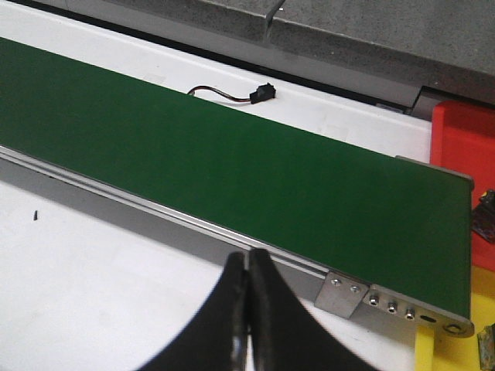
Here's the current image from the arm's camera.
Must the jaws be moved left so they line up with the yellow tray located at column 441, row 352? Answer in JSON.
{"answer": false}

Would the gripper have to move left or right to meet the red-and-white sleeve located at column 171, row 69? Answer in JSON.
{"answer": null}

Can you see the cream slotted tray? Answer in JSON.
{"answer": false}

